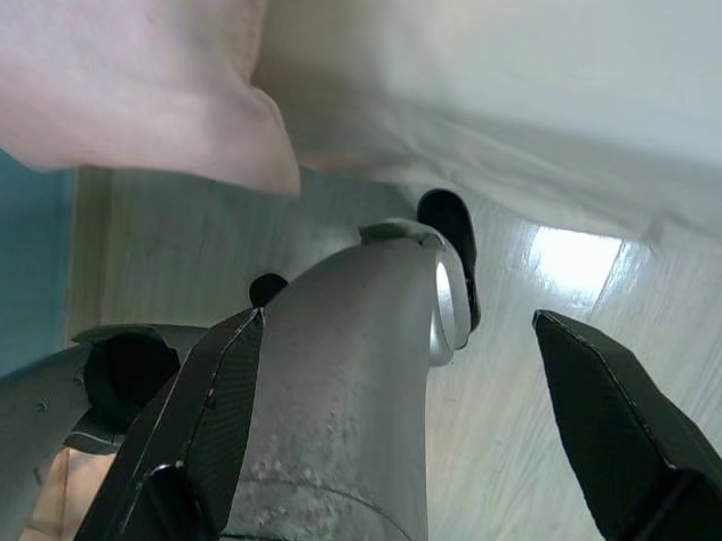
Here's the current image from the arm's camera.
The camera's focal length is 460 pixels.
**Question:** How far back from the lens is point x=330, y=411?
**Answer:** 12.6 cm

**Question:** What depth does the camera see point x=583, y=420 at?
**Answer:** 8.9 cm

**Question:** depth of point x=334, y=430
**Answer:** 12.2 cm

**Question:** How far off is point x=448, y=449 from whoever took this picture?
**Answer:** 69.2 cm

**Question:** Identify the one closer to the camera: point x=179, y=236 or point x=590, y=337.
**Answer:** Point x=590, y=337

